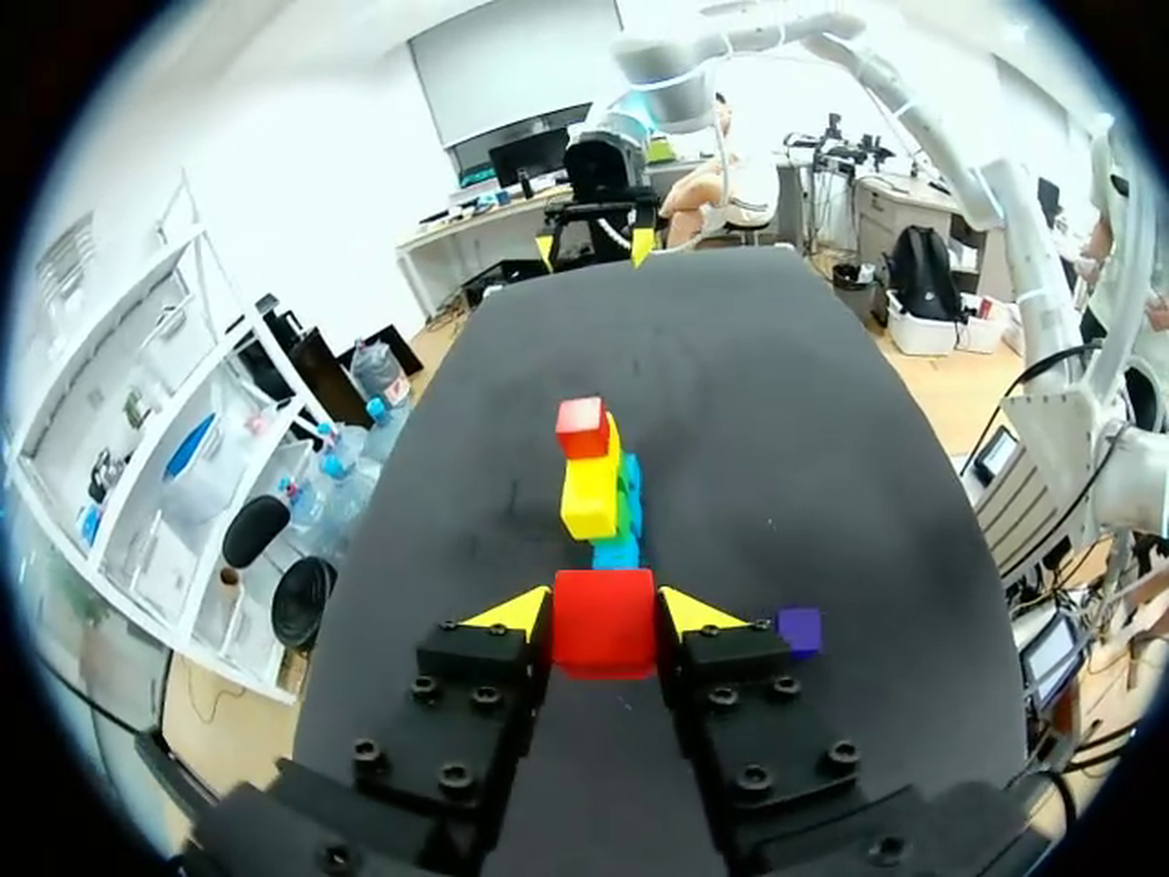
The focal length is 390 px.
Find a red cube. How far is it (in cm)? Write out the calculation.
Location: (581, 424)
Edge pixels: (582, 399), (582, 457)
Size in the image = 457 - 399 = 58 px
Real size ≈ 4.1 cm
Depth = focal length × real size / size in the image = 390 × 4.1 / 58 = 27.6 cm
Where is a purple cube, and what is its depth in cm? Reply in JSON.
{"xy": [797, 625], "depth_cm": 21.2}
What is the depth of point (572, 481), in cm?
26.3
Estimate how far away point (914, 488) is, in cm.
27.6
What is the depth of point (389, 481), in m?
0.449
